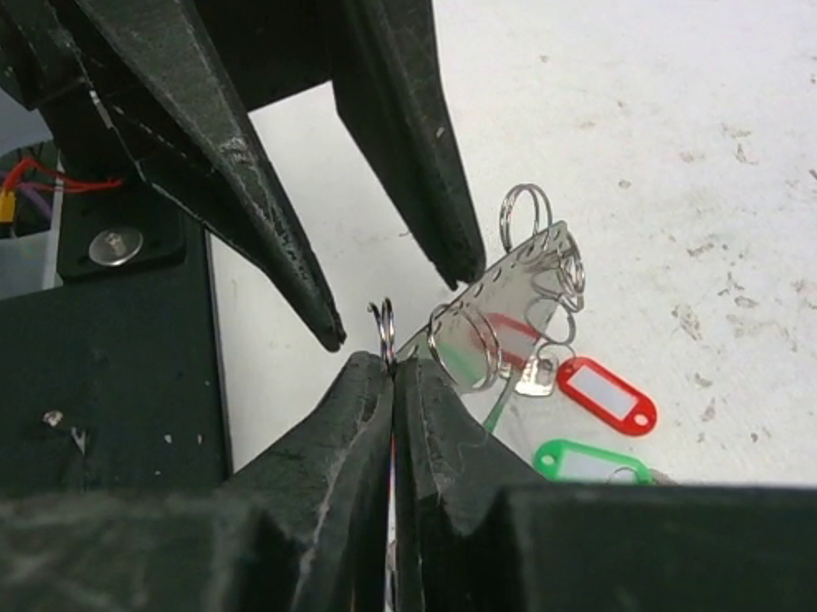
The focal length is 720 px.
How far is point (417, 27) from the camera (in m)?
0.14
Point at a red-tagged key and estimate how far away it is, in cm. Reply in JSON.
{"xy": [589, 384], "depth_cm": 33.2}
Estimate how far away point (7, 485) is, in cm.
31.6
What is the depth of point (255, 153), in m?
0.14
